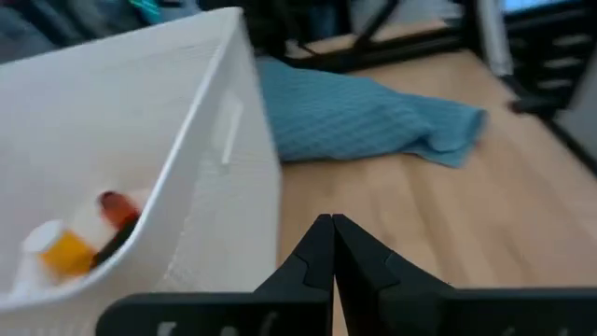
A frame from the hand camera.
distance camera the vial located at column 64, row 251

37.0 centimetres

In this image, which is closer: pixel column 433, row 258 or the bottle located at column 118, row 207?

pixel column 433, row 258

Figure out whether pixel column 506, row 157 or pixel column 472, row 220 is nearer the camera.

pixel column 472, row 220

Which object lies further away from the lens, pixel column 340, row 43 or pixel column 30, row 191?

pixel column 340, row 43

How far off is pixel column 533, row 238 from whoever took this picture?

30.2 centimetres

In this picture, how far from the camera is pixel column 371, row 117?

41.8 centimetres

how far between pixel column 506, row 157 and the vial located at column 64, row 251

56.8 centimetres

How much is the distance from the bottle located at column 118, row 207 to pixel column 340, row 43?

57.8 centimetres

